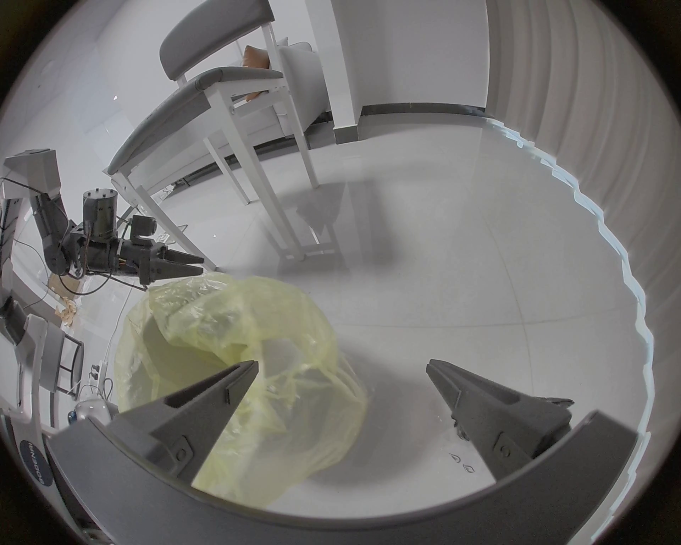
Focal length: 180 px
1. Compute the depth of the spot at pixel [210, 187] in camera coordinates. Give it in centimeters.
Close to 105.8 centimeters.
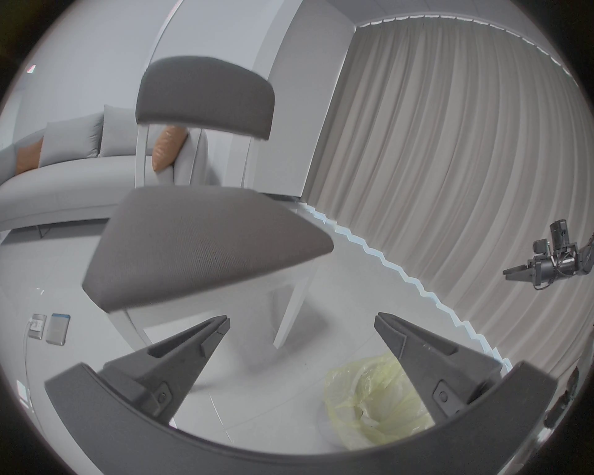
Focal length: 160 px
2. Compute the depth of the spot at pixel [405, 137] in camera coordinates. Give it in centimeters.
Close to 113.5 centimeters.
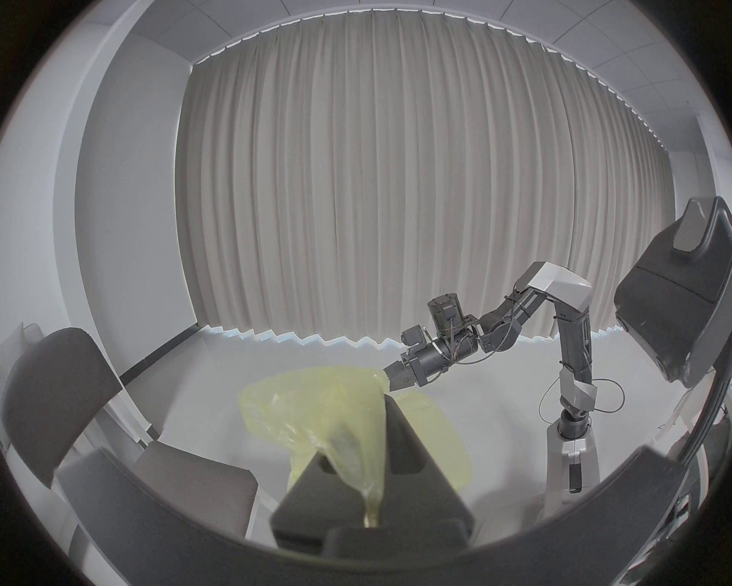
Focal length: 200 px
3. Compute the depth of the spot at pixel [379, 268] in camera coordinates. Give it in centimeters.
Close to 134.5 centimeters.
